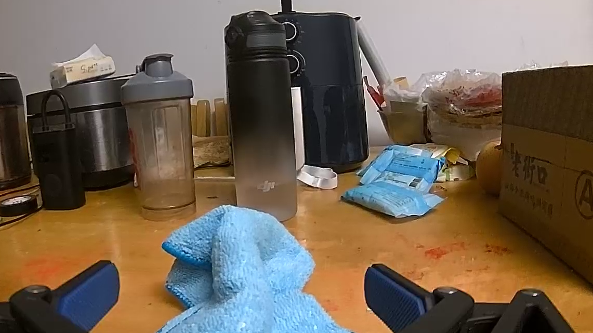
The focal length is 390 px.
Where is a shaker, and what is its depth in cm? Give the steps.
Position in the image: (162, 140)
Endpoints: (154, 54), (165, 215)
Size in pixels = √((165 − 154)² + (215 − 54)²) = 161 px
True size ≈ 20.4 cm
Depth = focal length × true size / size in pixels = 390 × 20.4 / 161 = 49.4 cm
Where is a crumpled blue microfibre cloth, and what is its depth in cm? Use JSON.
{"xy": [246, 290], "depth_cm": 17.9}
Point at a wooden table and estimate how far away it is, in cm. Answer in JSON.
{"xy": [453, 238], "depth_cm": 34.3}
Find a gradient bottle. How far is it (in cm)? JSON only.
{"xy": [264, 114], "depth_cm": 43.1}
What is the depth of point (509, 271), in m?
0.26
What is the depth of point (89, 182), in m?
0.68
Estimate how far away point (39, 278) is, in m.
0.32
